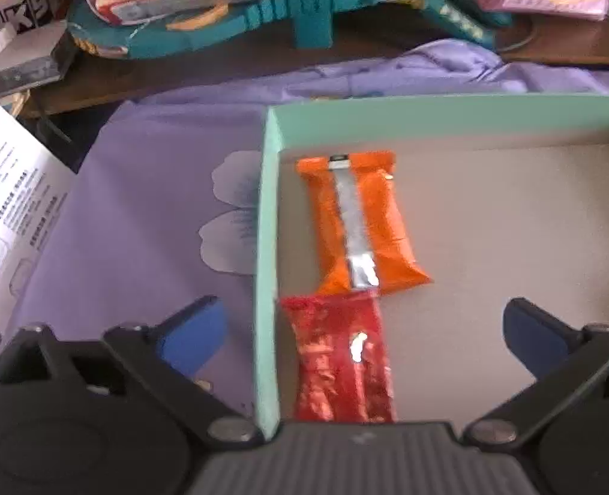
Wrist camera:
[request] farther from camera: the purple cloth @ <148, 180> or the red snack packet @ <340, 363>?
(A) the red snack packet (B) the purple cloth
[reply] (B) the purple cloth
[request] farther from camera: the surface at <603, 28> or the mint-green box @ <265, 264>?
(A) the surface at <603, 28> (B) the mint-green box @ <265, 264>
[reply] (A) the surface at <603, 28>
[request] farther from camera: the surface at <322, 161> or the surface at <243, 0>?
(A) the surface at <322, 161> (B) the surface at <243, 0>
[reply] (B) the surface at <243, 0>
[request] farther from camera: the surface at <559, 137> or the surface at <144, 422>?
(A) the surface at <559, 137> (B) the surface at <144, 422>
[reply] (A) the surface at <559, 137>
